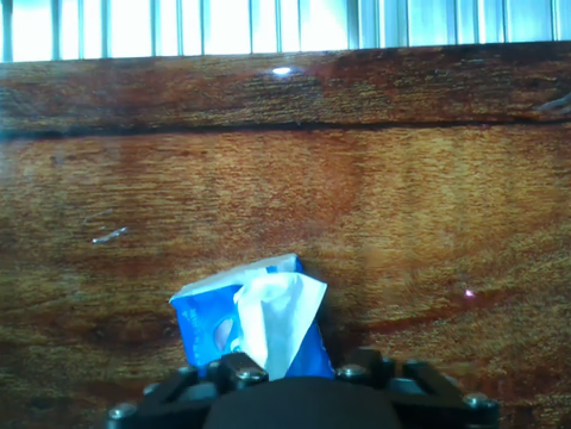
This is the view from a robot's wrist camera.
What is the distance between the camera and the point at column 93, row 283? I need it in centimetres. 43.4 centimetres
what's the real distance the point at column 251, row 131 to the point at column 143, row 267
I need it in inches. 5.4 inches
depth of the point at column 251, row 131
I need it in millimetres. 432 millimetres
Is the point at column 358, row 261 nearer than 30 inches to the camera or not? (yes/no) Yes
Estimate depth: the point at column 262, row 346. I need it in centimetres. 35.9 centimetres
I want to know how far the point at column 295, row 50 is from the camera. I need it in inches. 17.0 inches
